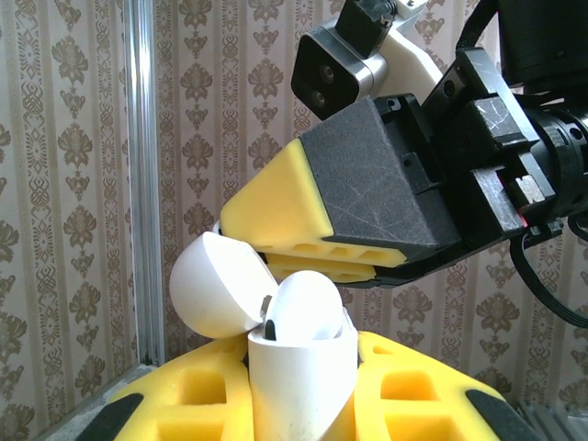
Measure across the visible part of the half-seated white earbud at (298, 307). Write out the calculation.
Physical span ≈ 1.4 cm
Edges: (268, 307), (342, 307)
Apparent span = 342 - 268 = 74 px
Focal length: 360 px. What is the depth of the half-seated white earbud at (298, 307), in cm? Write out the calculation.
Depth = focal length × physical span / apparent span = 360 × 1.4 / 74 = 6.8 cm
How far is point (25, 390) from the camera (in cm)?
52.2
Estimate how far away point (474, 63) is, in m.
0.12
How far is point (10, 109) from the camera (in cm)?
48.3
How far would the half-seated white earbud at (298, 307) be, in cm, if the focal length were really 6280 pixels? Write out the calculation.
Depth = focal length × physical span / apparent span = 6280 × 1.4 / 74 = 118.8 cm
